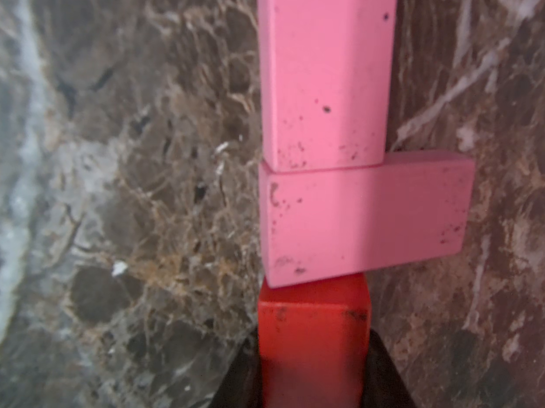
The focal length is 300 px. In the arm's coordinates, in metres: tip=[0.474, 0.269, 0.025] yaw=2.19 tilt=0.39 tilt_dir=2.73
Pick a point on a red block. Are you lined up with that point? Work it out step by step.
Red block: at (314, 314)
Going straight down, the gripper lands at: (309, 344)
Error right in the image ≈ -0.003 m
Error up in the image ≈ 0.022 m
Image right, in the arm's axes = (cos(yaw), sin(yaw)) = (cos(2.19), sin(2.19)) = (-0.580, 0.814)
Image up, in the arm's axes = (-sin(yaw), cos(yaw)) = (-0.814, -0.580)
Move = error right × image right + error up × image up = -0.003 × (-0.580, 0.814) + 0.022 × (-0.814, -0.580) = (-0.016, -0.015) m
New position = tip + move = (0.474, 0.269) + (-0.016, -0.015) = (0.458, 0.254) m
Length of the move = √((-0.016)² + (-0.015)²) = 0.022 m
Lined up (within 0.02 m)? 0.022 ≥ 0.02, so no
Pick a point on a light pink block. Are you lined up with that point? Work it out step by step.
Light pink block: at (364, 214)
Going straight down, the gripper lands at: (309, 344)
Error right in the image ≈ 0.012 m
Error up in the image ≈ 0.043 m
Image right, in the arm's axes = (cos(yaw), sin(yaw)) = (cos(2.19), sin(2.19)) = (-0.580, 0.814)
Image up, in the arm's axes = (-sin(yaw), cos(yaw)) = (-0.814, -0.580)
Move = error right × image right + error up × image up = 0.012 × (-0.580, 0.814) + 0.043 × (-0.814, -0.580) = (-0.042, -0.015) m
New position = tip + move = (0.474, 0.269) + (-0.042, -0.015) = (0.432, 0.254) m
Length of the move = √((-0.042)² + (-0.015)²) = 0.045 m
Lined up (within 0.02 m)? 0.045 ≥ 0.02, so no
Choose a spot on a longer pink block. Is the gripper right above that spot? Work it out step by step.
Longer pink block: at (327, 39)
Going straight down, the gripper lands at: (309, 344)
Error right in the image ≈ 0.000 m
Error up in the image ≈ 0.083 m
Image right, in the arm's axes = (cos(yaw), sin(yaw)) = (cos(2.19), sin(2.19)) = (-0.580, 0.814)
Image up, in the arm's axes = (-sin(yaw), cos(yaw)) = (-0.814, -0.580)
Move = error right × image right + error up × image up = 0.000 × (-0.580, 0.814) + 0.083 × (-0.814, -0.580) = (-0.068, -0.048) m
New position = tip + move = (0.474, 0.269) + (-0.068, -0.048) = (0.406, 0.221) m
Length of the move = √((-0.068)² + (-0.048)²) = 0.083 m
Lined up (within 0.02 m)? 0.083 ≥ 0.02, so no
